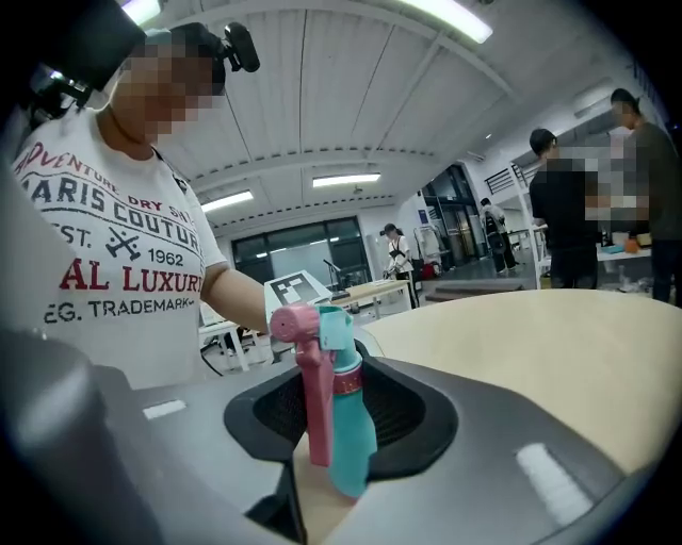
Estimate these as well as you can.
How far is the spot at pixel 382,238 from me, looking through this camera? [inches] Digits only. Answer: 151.7
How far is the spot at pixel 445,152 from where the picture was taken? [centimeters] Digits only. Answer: 228.6
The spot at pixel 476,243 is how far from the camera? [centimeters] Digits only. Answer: 489.9
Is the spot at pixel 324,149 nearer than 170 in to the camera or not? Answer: Yes
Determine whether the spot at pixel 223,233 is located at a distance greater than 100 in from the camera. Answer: Yes
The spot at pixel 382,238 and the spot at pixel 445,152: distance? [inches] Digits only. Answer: 91.8
